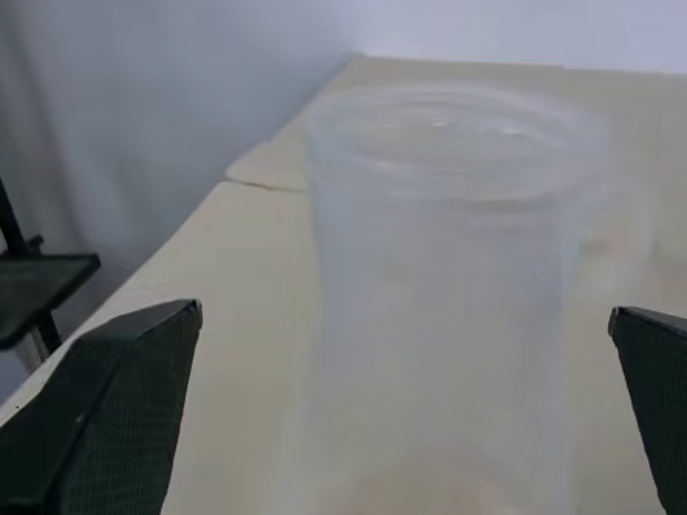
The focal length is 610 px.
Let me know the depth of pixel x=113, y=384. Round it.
7 centimeters.
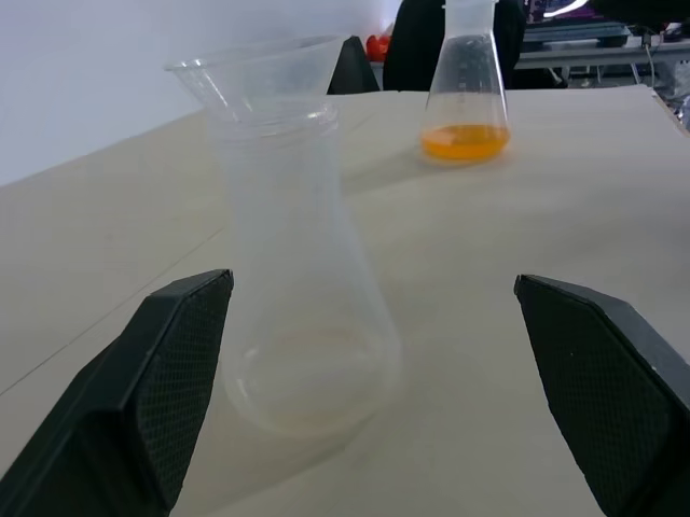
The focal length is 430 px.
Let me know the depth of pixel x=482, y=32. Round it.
38 centimeters.
